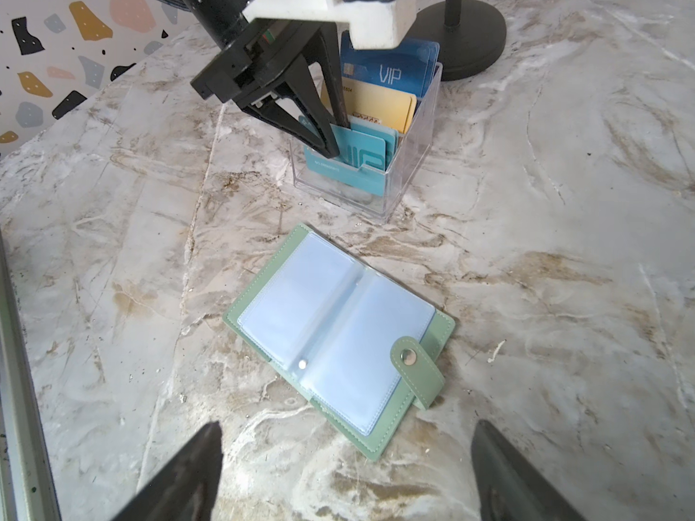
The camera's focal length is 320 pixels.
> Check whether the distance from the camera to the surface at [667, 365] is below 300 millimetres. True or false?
True
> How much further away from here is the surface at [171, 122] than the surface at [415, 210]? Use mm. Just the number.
129
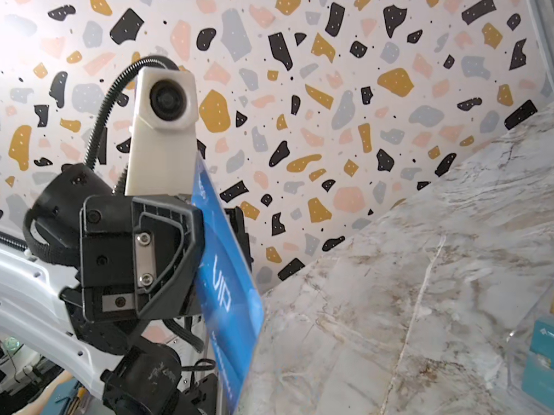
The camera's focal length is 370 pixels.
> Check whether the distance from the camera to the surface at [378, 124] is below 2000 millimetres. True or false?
True
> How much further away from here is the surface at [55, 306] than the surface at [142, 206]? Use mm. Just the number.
114
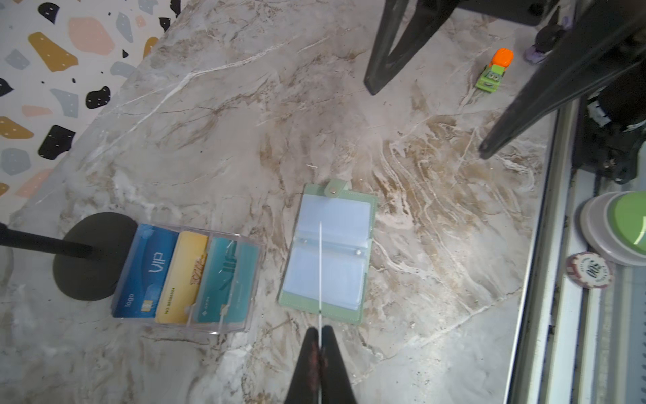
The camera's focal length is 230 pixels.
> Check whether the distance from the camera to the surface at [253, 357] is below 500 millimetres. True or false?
True
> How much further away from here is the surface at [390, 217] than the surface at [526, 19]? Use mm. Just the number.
187
